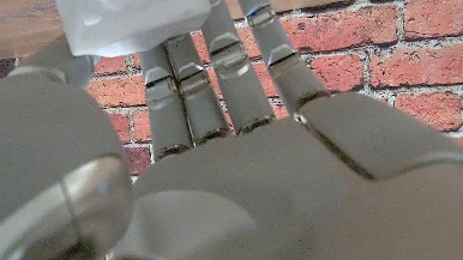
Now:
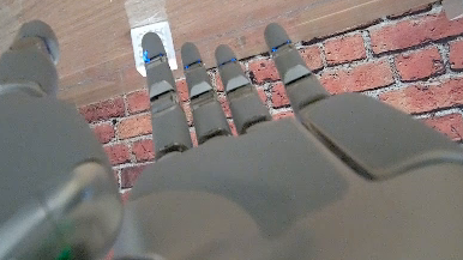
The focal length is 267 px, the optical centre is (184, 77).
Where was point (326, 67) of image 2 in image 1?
[402, 42]
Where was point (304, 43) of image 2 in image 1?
[373, 0]
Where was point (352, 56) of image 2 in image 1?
[445, 29]
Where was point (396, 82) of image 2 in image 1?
out of view
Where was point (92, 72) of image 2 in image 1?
out of view
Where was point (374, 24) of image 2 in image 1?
out of view
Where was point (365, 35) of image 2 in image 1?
out of view
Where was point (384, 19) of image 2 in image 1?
out of view
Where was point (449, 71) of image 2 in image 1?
out of view
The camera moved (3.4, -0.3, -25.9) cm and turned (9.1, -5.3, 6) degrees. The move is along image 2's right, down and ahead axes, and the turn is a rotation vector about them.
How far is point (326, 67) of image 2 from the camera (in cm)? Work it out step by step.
In image 1: (402, 42)
Lens distortion: small
Corrected for the turn = (402, 42) rotated by (-9.1, 5.3, -6) degrees = (440, 58)
Shift in x = 440 − 326 = 114 px
Pixels from centre = 440 − 184 = 256 px
Depth = (focal length × move right − pixels from centre × move ahead) / shift = (267 × 3.4 − 256 × (-25.9)) / 114 = (907.8 − (-6630.4)) / 114 = 7538.2 / 114 = 66.1 cm
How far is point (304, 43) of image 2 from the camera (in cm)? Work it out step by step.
In image 1: (373, 0)
Lens distortion: small, but non-square pixels can throw off triangulation
Depth ≈ 68.5 cm
